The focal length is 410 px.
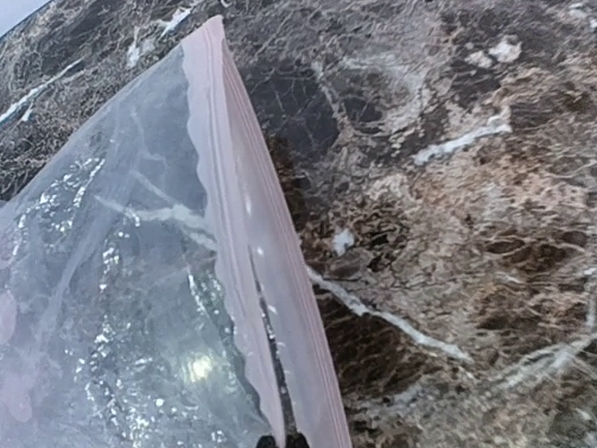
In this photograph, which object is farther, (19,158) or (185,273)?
(19,158)

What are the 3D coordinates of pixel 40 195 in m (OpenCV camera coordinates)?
(-0.130, -0.015, 0.177)

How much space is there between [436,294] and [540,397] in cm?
5.6

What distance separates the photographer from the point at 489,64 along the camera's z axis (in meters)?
0.149

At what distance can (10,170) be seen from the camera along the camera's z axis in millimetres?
189

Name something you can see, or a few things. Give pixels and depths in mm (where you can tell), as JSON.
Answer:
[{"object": "pinkish-white zipper", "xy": [260, 221]}, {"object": "dotted bag", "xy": [57, 340], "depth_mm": 158}]

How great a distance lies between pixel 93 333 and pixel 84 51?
0.509ft

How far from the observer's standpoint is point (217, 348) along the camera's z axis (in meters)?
0.143

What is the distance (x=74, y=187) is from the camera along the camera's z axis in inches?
6.79

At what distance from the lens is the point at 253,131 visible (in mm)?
155

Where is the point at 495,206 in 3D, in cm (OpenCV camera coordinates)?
(7.2, -0.7, 13.7)

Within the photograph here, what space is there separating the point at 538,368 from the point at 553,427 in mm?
24

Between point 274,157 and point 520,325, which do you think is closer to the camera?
point 520,325

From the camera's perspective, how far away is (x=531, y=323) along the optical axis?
0.413ft

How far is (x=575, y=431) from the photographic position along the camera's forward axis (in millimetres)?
113

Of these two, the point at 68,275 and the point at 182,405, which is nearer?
the point at 182,405

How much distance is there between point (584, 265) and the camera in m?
0.126

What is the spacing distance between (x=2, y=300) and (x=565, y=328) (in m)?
0.253
